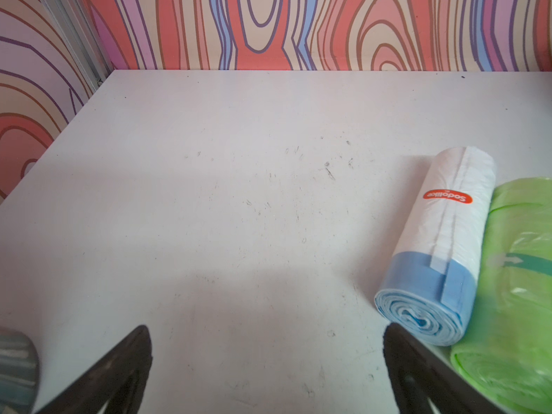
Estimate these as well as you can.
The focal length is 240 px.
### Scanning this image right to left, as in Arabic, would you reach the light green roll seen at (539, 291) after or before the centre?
before

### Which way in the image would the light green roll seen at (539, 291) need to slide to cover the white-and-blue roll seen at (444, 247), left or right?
left

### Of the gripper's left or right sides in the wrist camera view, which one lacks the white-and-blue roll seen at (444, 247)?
left

